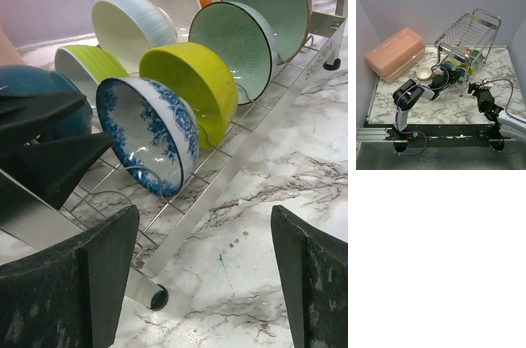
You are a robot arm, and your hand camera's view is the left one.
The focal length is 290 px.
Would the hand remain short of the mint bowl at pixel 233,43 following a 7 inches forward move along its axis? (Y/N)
Y
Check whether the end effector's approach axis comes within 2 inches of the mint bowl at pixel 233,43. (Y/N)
Y
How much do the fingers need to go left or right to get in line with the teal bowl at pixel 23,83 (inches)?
left by 6.5
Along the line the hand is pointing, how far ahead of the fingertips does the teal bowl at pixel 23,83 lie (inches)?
5.8
